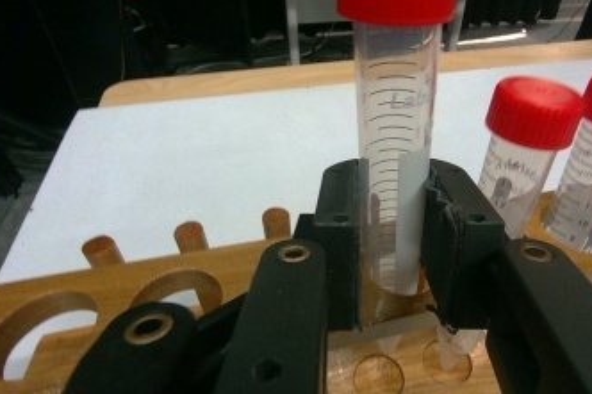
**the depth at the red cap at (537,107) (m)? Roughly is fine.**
~0.09 m

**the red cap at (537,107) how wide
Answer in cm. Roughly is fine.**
~2 cm

